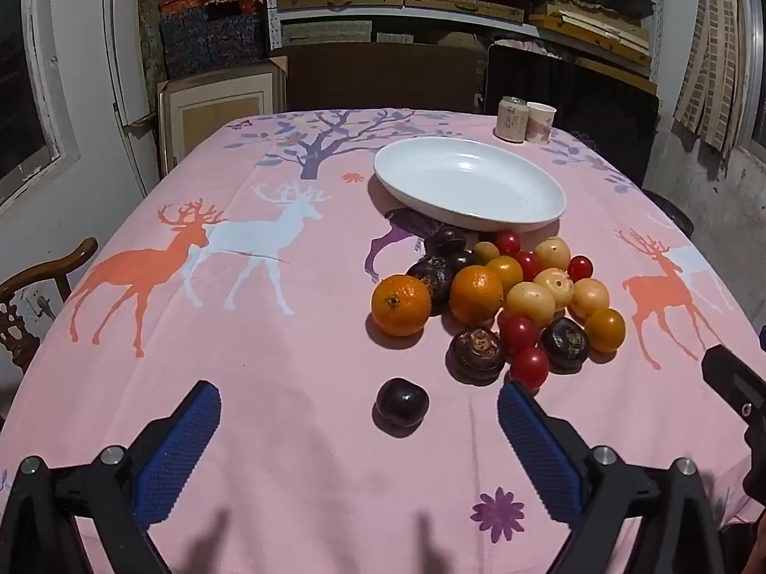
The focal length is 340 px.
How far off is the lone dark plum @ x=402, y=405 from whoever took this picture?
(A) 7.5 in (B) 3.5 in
A
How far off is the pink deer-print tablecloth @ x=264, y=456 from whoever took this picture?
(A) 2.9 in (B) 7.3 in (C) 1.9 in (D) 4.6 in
B
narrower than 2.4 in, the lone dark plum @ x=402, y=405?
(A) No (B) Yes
B
